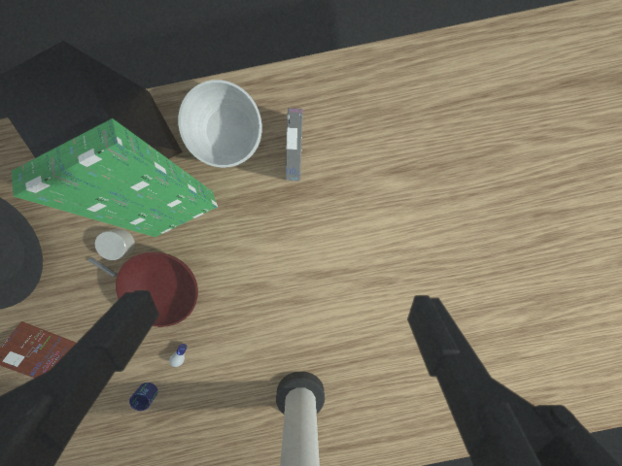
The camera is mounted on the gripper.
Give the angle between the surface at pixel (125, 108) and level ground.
90°

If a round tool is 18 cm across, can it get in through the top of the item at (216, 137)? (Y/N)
N

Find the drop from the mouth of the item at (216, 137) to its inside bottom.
5 cm

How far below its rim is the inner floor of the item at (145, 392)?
2 cm

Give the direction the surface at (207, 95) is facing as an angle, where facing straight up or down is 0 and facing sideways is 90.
72°

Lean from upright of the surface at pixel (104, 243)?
90°

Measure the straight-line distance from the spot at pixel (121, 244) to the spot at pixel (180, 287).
11 cm

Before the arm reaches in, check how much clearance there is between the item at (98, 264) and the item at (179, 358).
16 cm

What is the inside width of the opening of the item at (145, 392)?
3 cm

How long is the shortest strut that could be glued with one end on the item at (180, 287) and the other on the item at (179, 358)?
5 cm

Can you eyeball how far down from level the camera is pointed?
78°

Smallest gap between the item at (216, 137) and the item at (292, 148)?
3 cm

